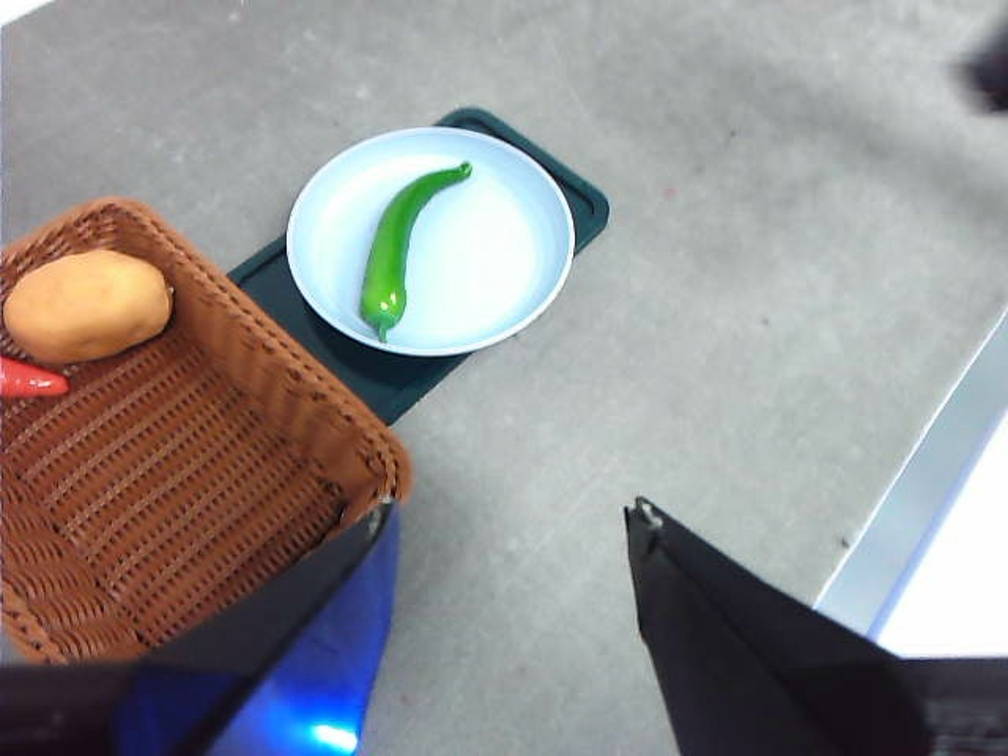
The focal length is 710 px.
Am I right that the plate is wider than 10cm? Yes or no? Yes
